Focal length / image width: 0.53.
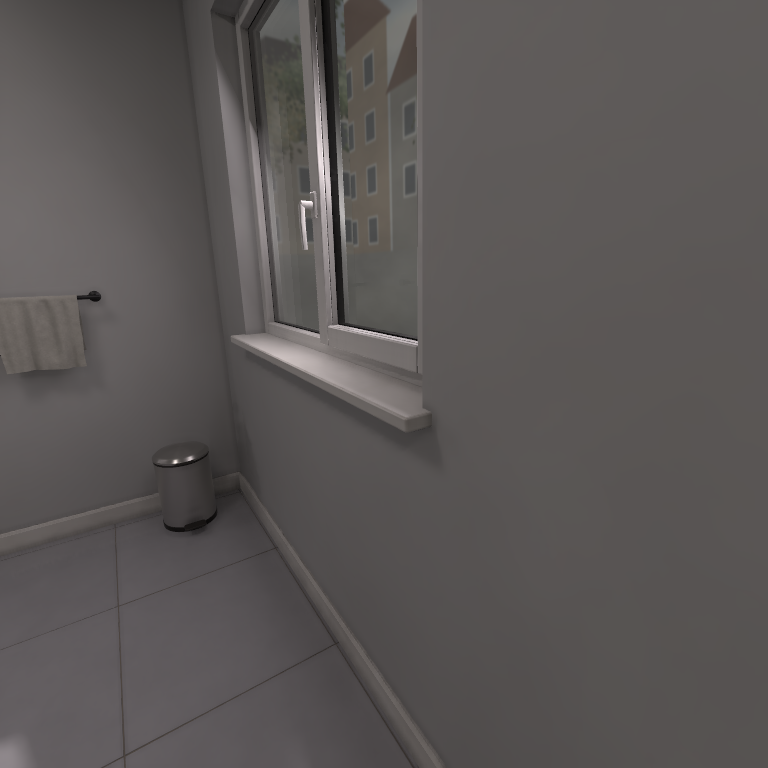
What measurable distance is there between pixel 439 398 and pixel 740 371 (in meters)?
0.440

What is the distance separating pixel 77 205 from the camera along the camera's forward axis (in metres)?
1.777

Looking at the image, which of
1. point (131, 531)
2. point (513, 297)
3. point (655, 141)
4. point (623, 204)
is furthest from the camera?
point (131, 531)

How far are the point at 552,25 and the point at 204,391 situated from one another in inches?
83.30

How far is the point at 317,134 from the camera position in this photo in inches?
44.49

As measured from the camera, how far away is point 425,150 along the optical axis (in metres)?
0.687

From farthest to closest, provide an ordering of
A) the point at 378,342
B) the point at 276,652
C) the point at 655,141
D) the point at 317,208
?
the point at 276,652 → the point at 317,208 → the point at 378,342 → the point at 655,141

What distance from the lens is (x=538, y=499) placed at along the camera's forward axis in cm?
60.5

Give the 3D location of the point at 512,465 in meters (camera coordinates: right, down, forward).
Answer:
(0.194, 0.123, 0.637)

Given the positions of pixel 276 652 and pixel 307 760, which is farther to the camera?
pixel 276 652

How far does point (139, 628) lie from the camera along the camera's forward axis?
4.837 ft

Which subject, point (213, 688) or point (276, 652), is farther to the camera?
point (276, 652)

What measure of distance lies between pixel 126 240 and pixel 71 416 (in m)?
0.835

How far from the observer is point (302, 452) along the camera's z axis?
144.4 cm

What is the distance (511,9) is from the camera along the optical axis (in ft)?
1.696

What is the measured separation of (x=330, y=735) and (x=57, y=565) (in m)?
1.440

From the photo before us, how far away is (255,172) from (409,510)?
144.9 cm

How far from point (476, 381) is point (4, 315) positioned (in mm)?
1941

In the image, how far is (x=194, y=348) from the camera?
2.140m

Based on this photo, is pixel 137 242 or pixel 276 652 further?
pixel 137 242

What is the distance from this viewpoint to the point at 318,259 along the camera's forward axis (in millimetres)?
1237

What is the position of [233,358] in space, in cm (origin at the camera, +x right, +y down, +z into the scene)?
(-74.8, -12.7, 209.7)

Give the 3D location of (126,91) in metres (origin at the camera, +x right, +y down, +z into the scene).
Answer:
(-1.089, -1.237, 1.786)
